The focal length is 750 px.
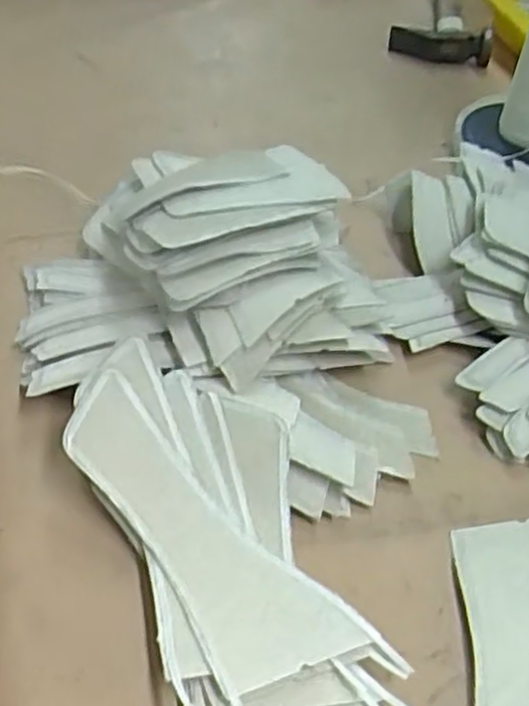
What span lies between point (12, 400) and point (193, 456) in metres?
0.11

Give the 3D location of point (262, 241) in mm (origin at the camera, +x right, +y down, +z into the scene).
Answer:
(-1, -55, 380)

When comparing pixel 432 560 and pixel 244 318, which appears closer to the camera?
pixel 432 560

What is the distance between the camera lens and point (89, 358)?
14.94 inches

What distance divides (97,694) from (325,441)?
0.15 meters

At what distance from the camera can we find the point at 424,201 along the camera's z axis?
482 mm

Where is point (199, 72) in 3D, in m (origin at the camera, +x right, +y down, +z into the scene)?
(-0.054, -0.231, 0.644)

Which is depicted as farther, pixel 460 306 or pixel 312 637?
pixel 460 306

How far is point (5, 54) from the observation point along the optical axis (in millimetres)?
687

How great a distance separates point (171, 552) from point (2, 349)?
0.538 ft

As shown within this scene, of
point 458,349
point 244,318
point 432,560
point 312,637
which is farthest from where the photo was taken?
point 458,349

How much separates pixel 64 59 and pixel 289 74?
199 mm

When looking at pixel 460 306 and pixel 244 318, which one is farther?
pixel 460 306

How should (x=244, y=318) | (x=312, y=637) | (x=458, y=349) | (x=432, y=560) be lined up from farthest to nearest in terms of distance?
(x=458, y=349) > (x=244, y=318) > (x=432, y=560) > (x=312, y=637)

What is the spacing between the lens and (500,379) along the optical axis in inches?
15.20

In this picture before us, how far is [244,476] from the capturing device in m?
0.35

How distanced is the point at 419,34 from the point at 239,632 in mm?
588

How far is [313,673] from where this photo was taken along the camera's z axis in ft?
0.94

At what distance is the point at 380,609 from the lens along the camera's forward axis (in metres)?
0.32

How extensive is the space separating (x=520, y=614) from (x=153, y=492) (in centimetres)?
16.6

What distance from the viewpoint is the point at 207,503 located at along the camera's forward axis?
0.33m

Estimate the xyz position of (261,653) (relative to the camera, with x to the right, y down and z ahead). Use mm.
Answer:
(-1, 118, 284)

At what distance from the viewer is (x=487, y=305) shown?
418 millimetres
